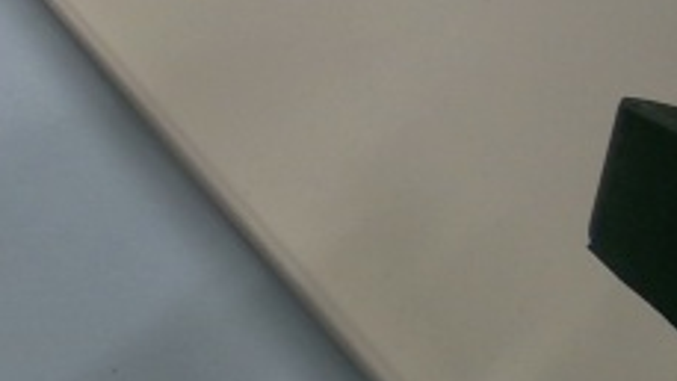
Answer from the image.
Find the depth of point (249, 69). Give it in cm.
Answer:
18.0 cm
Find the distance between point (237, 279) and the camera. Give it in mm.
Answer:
151 mm
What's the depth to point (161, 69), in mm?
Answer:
174 mm
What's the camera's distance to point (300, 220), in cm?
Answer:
16.0 cm
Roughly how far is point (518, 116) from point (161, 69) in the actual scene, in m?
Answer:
0.102 m
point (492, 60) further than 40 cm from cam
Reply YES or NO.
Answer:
NO
